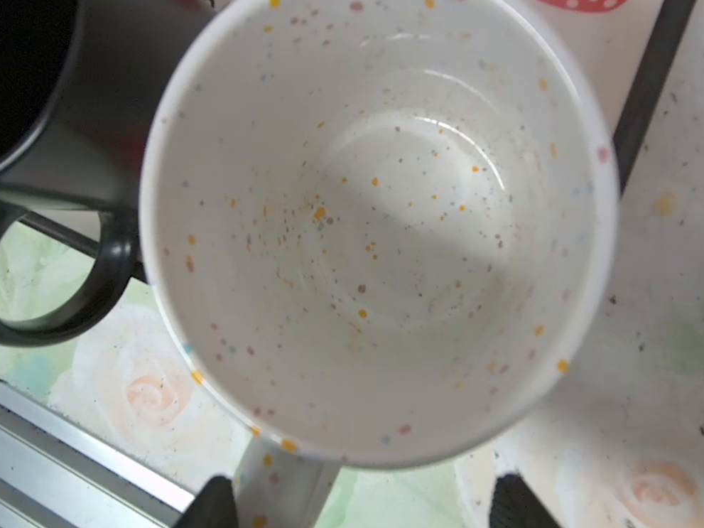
1. Along the hand's own axes, what displacement gets it to the white speckled mug at [377, 214]? I need it in inches.
right by 0.3 inches / up by 0.8 inches / forward by 3.3 inches
